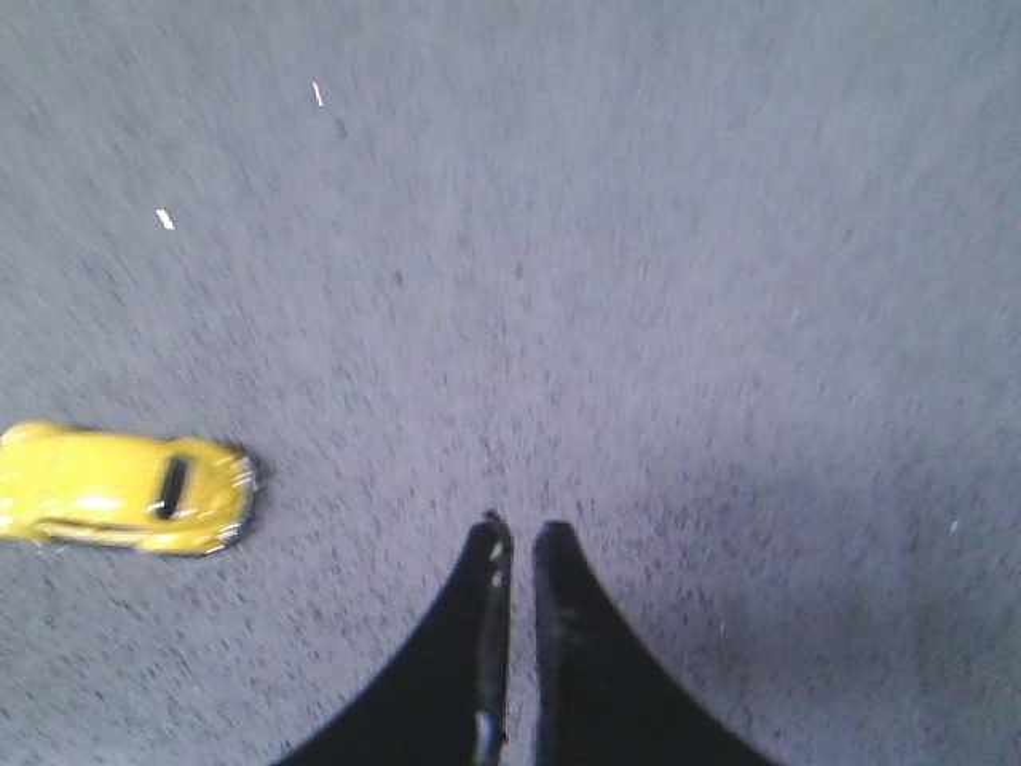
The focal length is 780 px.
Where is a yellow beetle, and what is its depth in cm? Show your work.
Position in the image: (165, 495)
Endpoints: (120, 544), (130, 436)
Size in pixels = sqrt((130 - 120)**2 + (544 - 436)**2) = 108 px
Actual size ~ 4.4 cm
Depth = focal length * actual size / size in pixels = 780 * 4.4 / 108 = 31.8 cm
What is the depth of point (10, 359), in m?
0.365
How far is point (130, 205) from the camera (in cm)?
39.7
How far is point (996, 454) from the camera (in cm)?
36.2
